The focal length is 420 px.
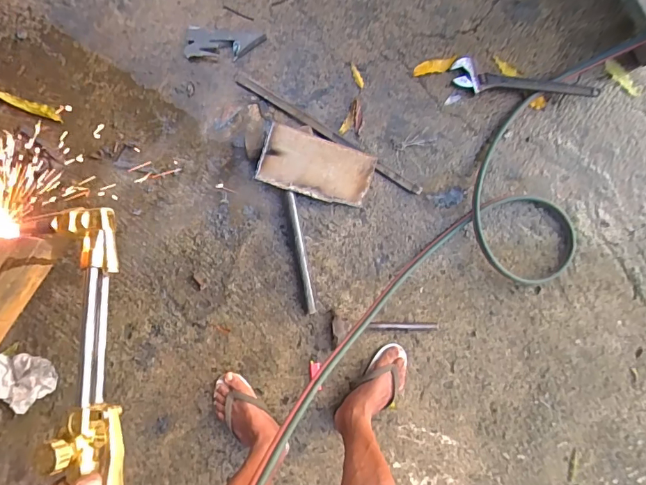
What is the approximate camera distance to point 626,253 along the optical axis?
3.483ft

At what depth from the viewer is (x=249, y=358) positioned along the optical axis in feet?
3.35

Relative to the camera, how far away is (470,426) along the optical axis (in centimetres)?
111.0

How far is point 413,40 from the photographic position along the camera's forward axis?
39.40 inches

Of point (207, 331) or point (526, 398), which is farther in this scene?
point (526, 398)

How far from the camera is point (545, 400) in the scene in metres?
1.12

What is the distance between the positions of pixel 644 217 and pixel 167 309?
3.885 ft

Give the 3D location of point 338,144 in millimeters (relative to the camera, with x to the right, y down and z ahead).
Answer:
(36, -223, 952)

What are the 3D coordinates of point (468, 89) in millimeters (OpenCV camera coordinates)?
(352, -368, 1008)

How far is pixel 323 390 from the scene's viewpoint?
1.04m

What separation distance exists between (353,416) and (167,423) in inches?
17.78

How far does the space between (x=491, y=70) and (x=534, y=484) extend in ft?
3.66

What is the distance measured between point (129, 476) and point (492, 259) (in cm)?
102.1

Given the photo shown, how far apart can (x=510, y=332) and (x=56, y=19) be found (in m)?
1.31

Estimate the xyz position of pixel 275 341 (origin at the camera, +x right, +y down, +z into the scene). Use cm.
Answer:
(-11.7, 24.3, 102.5)

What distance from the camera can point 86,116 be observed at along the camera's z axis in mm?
955

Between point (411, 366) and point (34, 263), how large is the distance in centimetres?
86.8

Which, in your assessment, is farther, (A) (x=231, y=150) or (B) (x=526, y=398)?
(B) (x=526, y=398)

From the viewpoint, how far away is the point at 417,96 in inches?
39.89

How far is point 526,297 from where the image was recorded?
1066 mm
